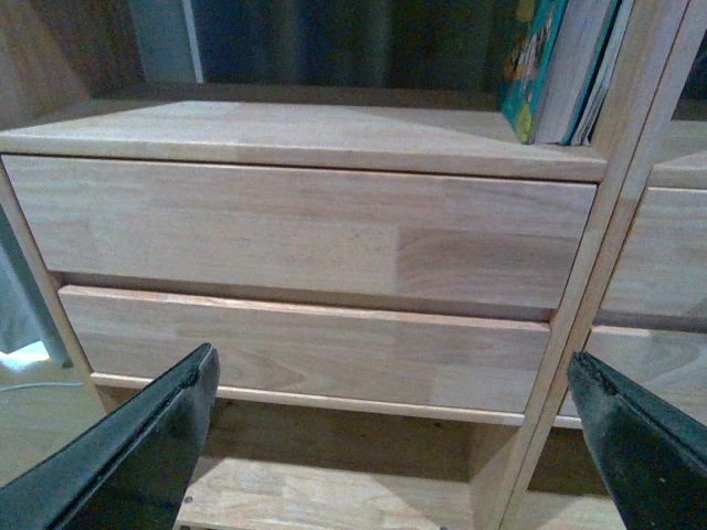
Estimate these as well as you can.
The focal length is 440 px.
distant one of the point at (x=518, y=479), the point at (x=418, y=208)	the point at (x=518, y=479)
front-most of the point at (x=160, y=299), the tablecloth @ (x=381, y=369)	tablecloth not visible
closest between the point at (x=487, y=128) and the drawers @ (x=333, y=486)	the point at (x=487, y=128)
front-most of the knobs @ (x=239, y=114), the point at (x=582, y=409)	not in the image
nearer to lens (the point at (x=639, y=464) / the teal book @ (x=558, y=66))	the point at (x=639, y=464)
